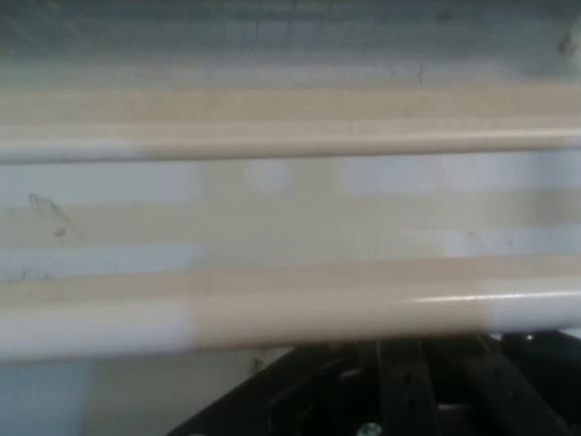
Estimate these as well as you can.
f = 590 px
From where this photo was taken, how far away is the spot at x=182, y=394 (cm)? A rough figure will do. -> 26 centimeters.
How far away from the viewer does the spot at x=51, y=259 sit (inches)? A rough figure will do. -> 11 inches.
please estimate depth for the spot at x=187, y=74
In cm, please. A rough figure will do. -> 34 centimeters.
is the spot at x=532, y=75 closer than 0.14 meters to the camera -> No.
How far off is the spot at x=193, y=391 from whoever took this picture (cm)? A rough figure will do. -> 26 centimeters.
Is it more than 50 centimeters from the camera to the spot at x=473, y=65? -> No.
